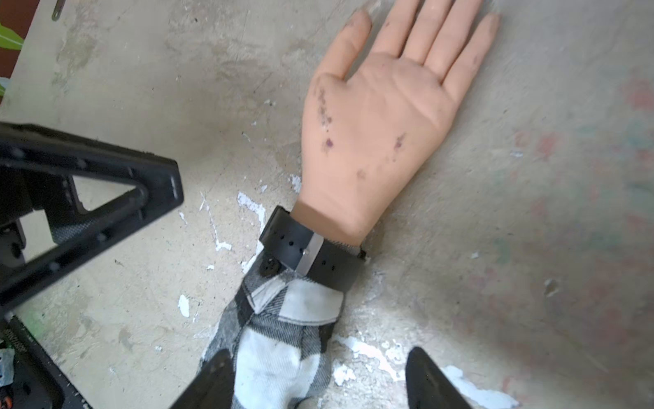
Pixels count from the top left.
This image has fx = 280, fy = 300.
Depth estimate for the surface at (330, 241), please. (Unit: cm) 14.3 centimeters
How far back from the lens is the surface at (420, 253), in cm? 17.8 centimeters
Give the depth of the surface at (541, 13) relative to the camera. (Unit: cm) 17.5 centimeters
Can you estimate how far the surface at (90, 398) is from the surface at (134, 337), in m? 0.078 meters
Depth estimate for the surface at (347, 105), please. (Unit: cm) 16.4 centimeters
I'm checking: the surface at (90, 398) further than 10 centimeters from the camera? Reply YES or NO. YES
